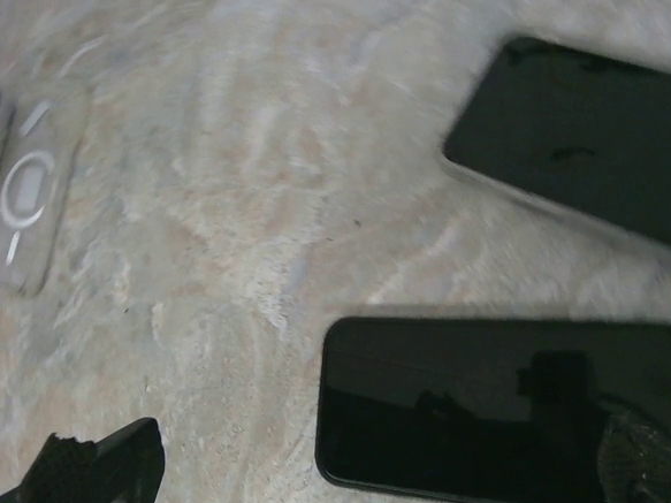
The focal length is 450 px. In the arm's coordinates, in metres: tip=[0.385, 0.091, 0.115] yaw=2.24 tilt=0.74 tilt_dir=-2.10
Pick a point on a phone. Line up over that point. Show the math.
Phone: at (481, 413)
Going straight down, the gripper lands at: (455, 411)
Error right in the image ≈ 0.010 m
Error up in the image ≈ 0.000 m
Image right, in the arm's axes = (cos(yaw), sin(yaw)) = (cos(2.24), sin(2.24)) = (-0.620, 0.784)
Image up, in the arm's axes = (-sin(yaw), cos(yaw)) = (-0.784, -0.620)
Move = error right · image right + error up · image up = 0.010 · (-0.620, 0.784) + 0.000 · (-0.784, -0.620) = (-0.006, 0.008) m
New position = tip + move = (0.385, 0.091) + (-0.006, 0.008) = (0.379, 0.099) m
Distance to move = √((-0.006)² + 0.008²) = 0.010 m
Lined up before the move (within 0.02 m)? 0.010 < 0.02, so yes
